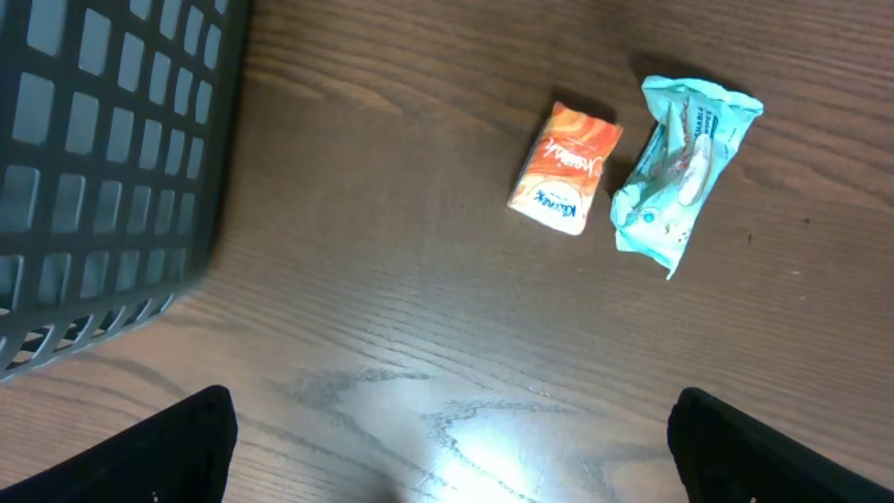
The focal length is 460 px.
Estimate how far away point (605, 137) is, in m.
0.283
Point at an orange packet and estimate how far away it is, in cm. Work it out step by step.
Pixel: (553, 193)
Opposite edges: (543, 223), (586, 115)
Size in the image = √((586 − 543)² + (223 − 115)²) = 116 px
True size ≈ 7.2 cm
Distance from the camera = focal length × true size ÷ size in the image = 460 × 7.2 ÷ 116 = 28.6 cm
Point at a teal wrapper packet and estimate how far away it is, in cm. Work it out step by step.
Pixel: (706, 116)
Opposite edges: (619, 248), (710, 83)
Size in the image = √((710 − 619)² + (248 − 83)²) = 188 px
True size ≈ 11.6 cm
Distance from the camera = focal length × true size ÷ size in the image = 460 × 11.6 ÷ 188 = 28.4 cm
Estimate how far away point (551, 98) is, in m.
0.319
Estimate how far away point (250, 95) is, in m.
0.340
